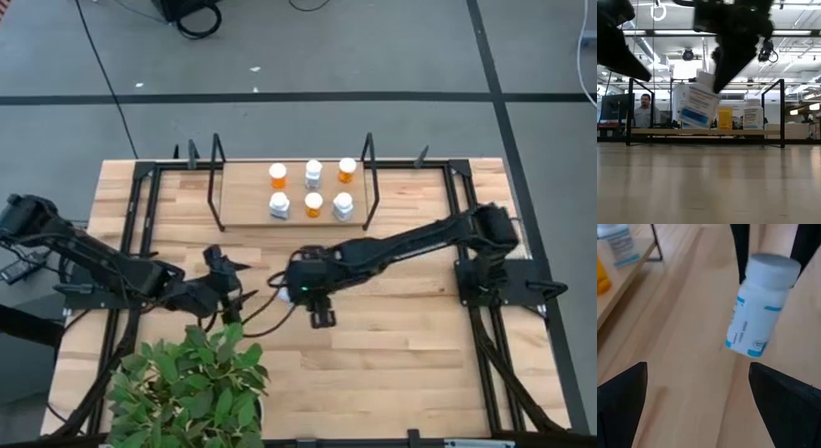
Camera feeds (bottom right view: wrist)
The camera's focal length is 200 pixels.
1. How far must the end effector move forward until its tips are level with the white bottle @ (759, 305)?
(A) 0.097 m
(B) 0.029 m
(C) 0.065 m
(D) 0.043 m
(C)
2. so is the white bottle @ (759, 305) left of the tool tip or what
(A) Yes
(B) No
(B)
